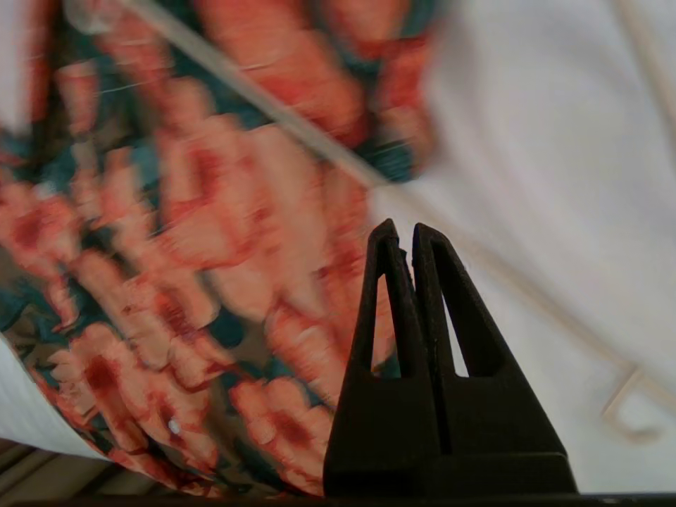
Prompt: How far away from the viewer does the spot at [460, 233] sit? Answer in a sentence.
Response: From the lens, the spot at [460, 233] is about 0.184 meters away.

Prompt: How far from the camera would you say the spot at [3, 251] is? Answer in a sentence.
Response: In camera coordinates, the spot at [3, 251] has a depth of 0.422 meters.

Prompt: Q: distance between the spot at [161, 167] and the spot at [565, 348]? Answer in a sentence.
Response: Taking depth into account, the spot at [161, 167] and the spot at [565, 348] are 0.235 meters apart.

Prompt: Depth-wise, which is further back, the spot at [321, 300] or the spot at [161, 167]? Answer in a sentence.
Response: In terms of distance to the camera, between the spot at [321, 300] and the spot at [161, 167] the larger belongs to the spot at [161, 167].

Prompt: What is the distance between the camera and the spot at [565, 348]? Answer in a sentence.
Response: The camera sees the spot at [565, 348] at a depth of 0.175 meters.

